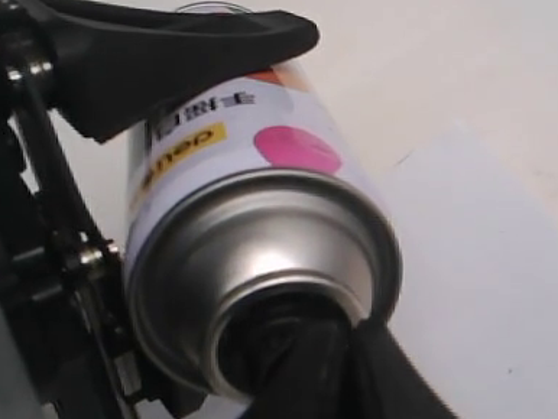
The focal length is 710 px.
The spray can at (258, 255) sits 13.6 centimeters from the camera.
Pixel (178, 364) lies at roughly 15.0 centimeters from the camera.
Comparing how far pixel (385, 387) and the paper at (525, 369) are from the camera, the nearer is pixel (385, 387).
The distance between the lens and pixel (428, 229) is 31.8 centimeters.
